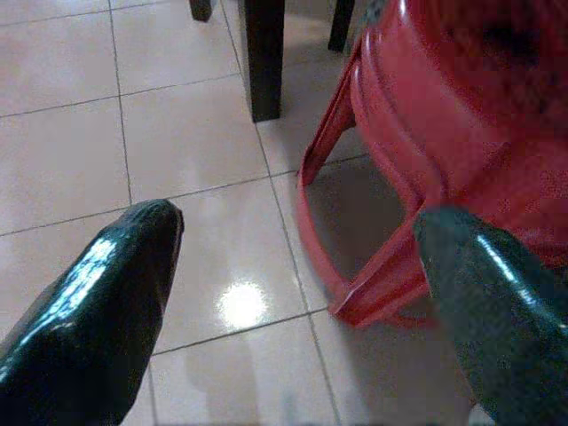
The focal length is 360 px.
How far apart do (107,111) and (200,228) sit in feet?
1.246

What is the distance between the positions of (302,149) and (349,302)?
0.382 meters

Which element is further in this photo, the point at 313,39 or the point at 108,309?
the point at 313,39

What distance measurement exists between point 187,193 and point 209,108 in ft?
0.734

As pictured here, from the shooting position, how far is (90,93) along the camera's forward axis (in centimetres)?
86.9

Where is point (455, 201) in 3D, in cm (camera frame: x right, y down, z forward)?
(14.8, -0.7, 31.0)

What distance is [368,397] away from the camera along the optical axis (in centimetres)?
62.6

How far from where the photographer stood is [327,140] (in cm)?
64.5

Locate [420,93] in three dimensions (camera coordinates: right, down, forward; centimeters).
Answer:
(11.7, -9.8, 30.8)

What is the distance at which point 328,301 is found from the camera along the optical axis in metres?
0.682

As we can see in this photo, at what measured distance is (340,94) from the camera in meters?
0.523

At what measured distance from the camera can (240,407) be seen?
60.6 cm

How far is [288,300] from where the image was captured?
68.0 cm

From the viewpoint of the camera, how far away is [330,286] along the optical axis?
65.0cm

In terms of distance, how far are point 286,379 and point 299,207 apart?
1.043 feet

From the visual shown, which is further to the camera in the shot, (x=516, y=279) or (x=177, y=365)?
(x=177, y=365)

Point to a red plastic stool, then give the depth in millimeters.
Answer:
(444, 132), 293 millimeters

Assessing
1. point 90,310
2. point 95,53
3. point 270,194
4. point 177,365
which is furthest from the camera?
point 95,53
